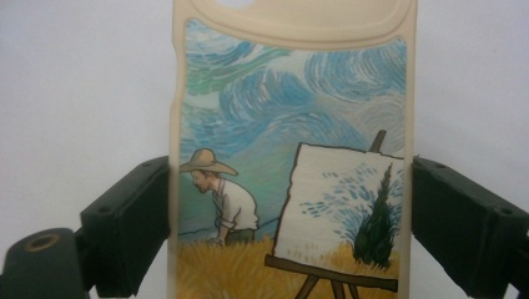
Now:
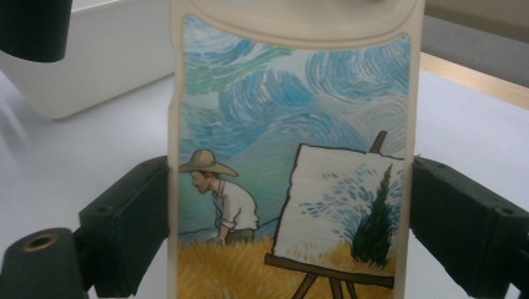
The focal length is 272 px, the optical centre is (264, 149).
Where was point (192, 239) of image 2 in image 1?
moved
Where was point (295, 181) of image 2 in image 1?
moved
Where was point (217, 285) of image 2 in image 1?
moved
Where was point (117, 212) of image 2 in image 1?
on the gripper
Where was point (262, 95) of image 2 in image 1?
moved
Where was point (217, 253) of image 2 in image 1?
moved
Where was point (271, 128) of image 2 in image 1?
moved
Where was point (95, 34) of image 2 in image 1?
out of view
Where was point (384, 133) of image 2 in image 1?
moved
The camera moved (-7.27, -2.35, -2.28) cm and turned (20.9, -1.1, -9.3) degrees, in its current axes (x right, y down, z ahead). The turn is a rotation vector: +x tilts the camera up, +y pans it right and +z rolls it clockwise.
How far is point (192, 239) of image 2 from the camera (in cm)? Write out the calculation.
Match in image 1: it moved, so can't triangulate
Estimated depth ≈ 8.4 cm
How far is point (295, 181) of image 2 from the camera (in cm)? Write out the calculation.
Match in image 1: it moved, so can't triangulate
Estimated depth ≈ 8.2 cm
